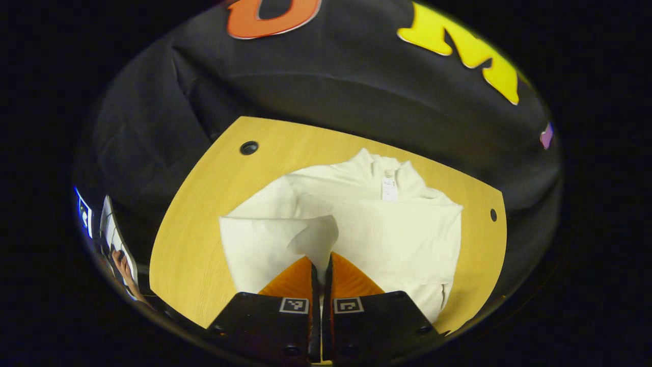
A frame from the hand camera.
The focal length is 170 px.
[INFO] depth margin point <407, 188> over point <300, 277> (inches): 9.8
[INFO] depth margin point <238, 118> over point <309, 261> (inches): 13.6
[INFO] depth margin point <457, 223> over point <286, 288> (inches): 9.3
